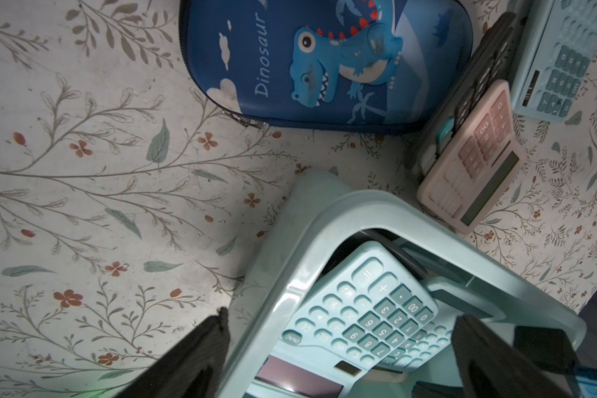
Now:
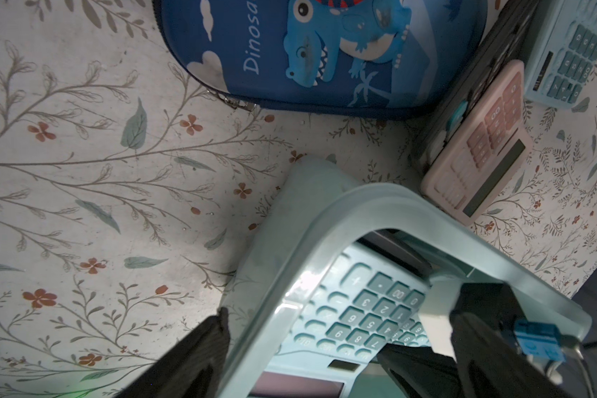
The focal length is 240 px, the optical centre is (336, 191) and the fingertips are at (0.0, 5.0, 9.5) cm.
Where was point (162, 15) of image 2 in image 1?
[186, 49]
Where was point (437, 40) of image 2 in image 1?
[427, 63]
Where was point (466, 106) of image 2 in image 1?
[453, 122]
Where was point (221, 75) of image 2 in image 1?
[235, 99]
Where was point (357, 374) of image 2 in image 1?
[356, 379]
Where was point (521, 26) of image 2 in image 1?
[500, 52]
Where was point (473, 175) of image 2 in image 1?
[467, 185]
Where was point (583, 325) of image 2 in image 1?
[579, 331]
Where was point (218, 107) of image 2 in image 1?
[232, 125]
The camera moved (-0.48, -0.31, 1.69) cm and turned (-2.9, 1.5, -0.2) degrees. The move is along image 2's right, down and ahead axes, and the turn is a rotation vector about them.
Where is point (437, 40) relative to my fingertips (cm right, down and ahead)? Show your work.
Match in image 1: (427, 63)
Lens distortion: small
Corrected for the turn = (427, 63) rotated by (2.9, -1.5, 0.2) degrees = (423, 49)
Disparity in x = 423 - 437 = -14 px
Pixels from centre = 423 - 336 = 87 px
Depth = (focal length · move right - pixels from centre · move ahead) / disparity = (240 · (-0.48) - 87 · 1.69) / (-14) = (-115.2 - 147.03) / (-14) = -262.23 / (-14) = 18.7 cm
Right of the camera ≈ 7.9 cm
Down from the camera ≈ -11.1 cm
From the fingertips = (right, down, depth) - fingertips = (7.9, -11.1, 18.7) - (0.0, 5.0, 9.5) = (7.9, -16.1, 9.2) cm
If I closed now, would that point be between the fingertips? no
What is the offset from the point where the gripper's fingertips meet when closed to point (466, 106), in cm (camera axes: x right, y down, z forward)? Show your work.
Match in image 1: (453, 122)
Lens distortion: small
Corrected for the turn = (453, 122) rotated by (2.9, -1.5, 0.2) degrees = (447, 110)
Disparity in x = 447 - 466 = -19 px
Pixels from centre = 447 - 336 = 111 px
Depth = (focal length · move right - pixels from centre · move ahead) / disparity = (240 · (-0.48) - 111 · 1.69) / (-19) = (-115.2 - 187.59) / (-19) = -302.79 / (-19) = 15.9 cm
Right of the camera ≈ 8.6 cm
Down from the camera ≈ -5.3 cm
From the fingertips = (right, down, depth) - fingertips = (8.6, -5.3, 15.9) - (0.0, 5.0, 9.5) = (8.6, -10.3, 6.4) cm
If I closed now, would that point be between the fingertips? no
